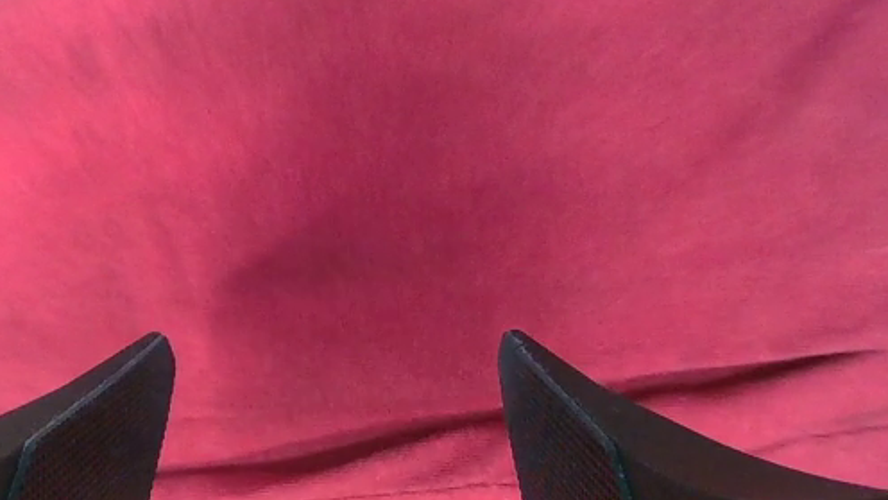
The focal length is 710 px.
Query: From the camera, how far is the red cloth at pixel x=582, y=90? Give it in millimetres.
Result: 144
Query: need to line the fingers up with the red cloth, which way, left or right?
Result: right
